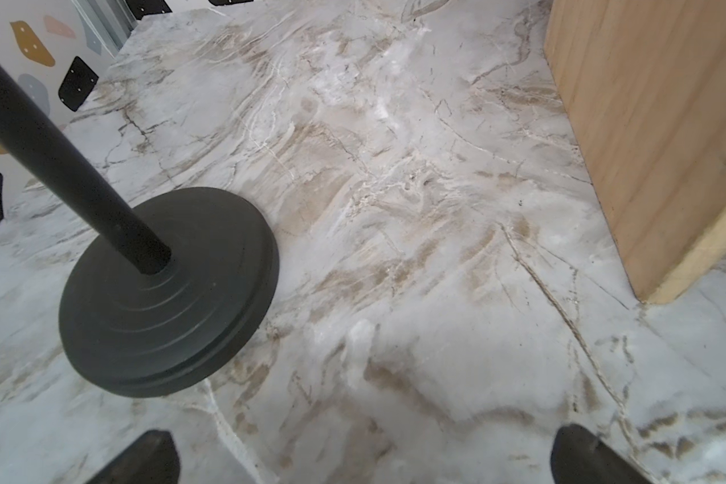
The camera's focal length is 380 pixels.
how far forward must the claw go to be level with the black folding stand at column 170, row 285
9.9cm.
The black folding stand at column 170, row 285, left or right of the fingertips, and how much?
Left: 9.9cm.
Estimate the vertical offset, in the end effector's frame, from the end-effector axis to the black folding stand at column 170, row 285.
Down: 2.3cm.
